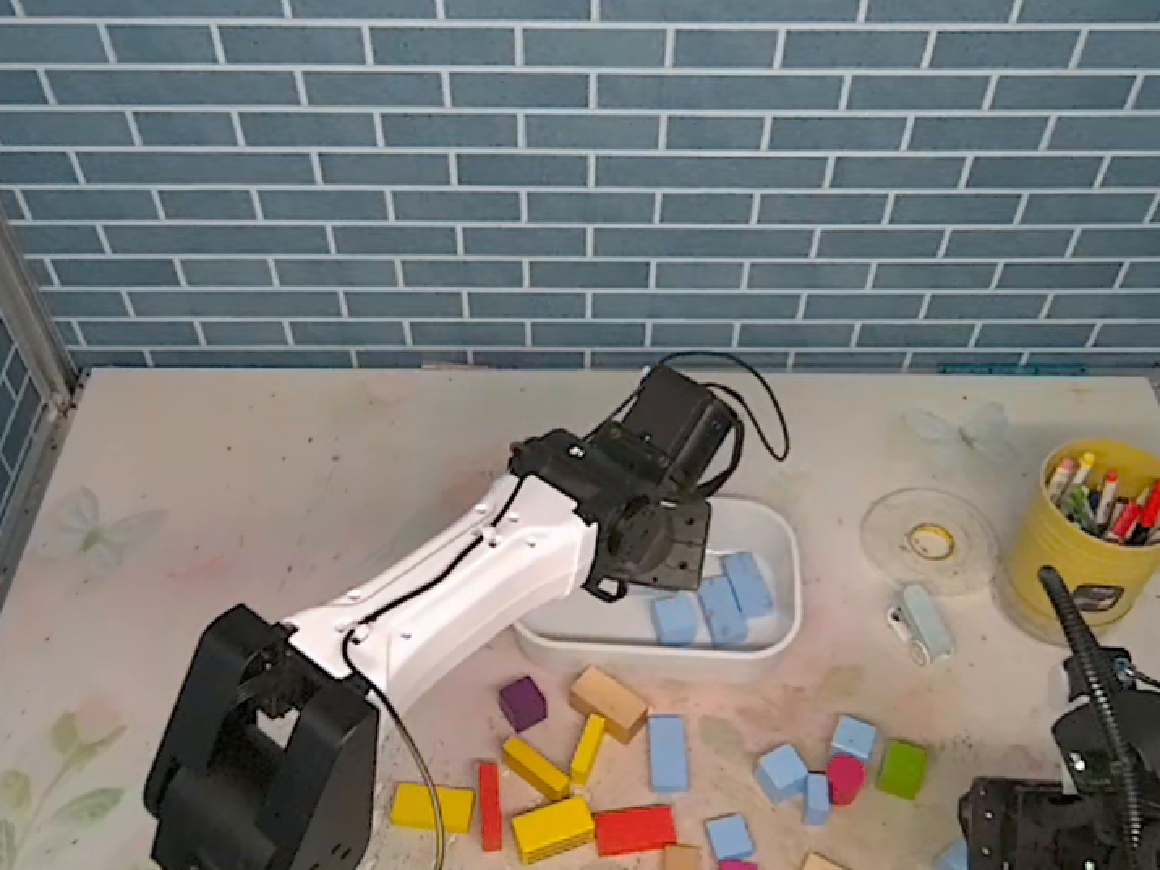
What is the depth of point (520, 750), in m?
0.947
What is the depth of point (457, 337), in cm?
124.2
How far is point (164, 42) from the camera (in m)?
0.982
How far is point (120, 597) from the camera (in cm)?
106.8
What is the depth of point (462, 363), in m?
1.260
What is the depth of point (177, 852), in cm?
56.5
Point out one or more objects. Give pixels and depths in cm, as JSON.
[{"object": "blue long block", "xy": [750, 595], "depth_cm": 105.4}, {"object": "tan wooden block", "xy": [598, 694], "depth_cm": 97.7}, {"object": "yellow large block", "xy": [545, 831], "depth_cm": 89.8}, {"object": "red long block", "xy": [619, 831], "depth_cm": 91.6}, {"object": "clear tape roll", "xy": [930, 540], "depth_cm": 110.2}, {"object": "blue upright long block", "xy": [666, 734], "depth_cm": 96.7}]
